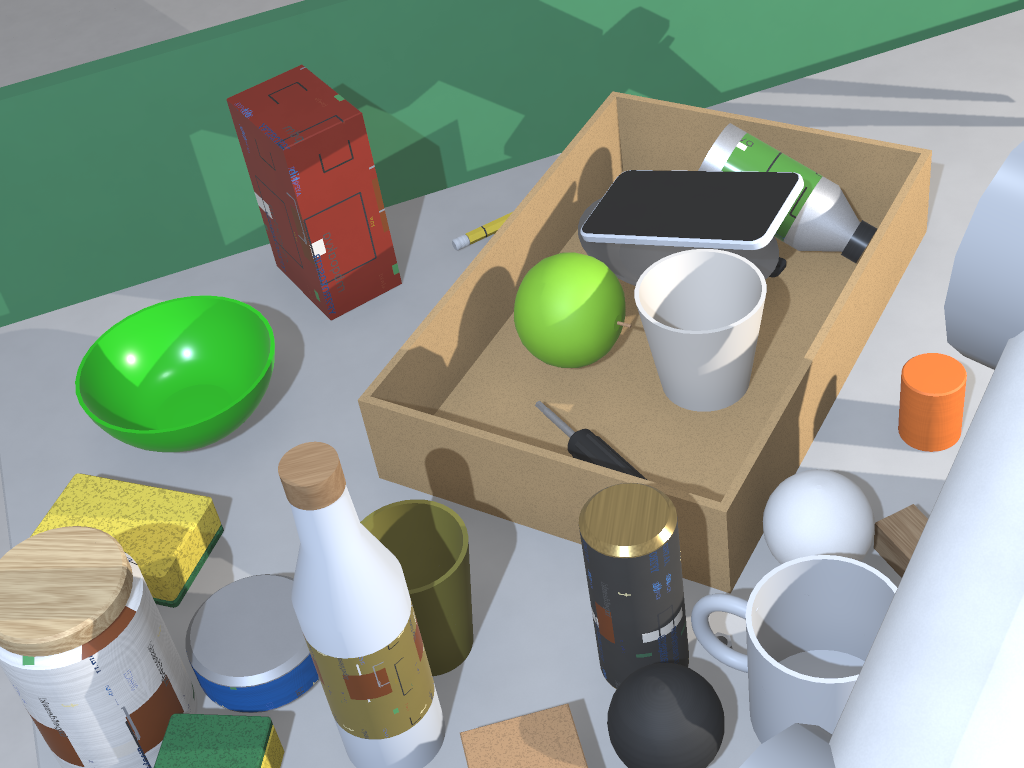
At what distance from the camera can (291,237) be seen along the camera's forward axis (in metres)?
1.163

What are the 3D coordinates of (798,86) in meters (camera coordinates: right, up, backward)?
(0.249, 0.259, -1.331)

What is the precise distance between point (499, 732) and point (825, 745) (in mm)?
353

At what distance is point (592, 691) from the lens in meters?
0.901

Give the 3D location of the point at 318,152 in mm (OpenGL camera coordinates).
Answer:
(-138, 165, -1091)

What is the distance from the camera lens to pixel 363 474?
105.7 centimetres

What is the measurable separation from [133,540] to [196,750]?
179 millimetres

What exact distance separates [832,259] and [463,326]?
0.944 ft

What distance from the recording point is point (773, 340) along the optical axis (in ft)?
3.597

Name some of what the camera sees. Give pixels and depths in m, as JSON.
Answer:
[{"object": "can", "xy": [250, 646], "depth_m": 0.915}, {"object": "jar", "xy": [89, 649], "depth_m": 0.818}]

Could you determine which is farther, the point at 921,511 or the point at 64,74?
the point at 64,74

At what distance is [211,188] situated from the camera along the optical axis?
4.247 ft

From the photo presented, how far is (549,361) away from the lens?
3.525 ft

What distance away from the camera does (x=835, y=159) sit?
1156 millimetres

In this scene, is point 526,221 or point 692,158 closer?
point 526,221

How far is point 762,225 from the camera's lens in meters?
1.046

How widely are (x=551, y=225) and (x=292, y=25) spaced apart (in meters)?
0.269

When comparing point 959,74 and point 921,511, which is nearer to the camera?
point 921,511
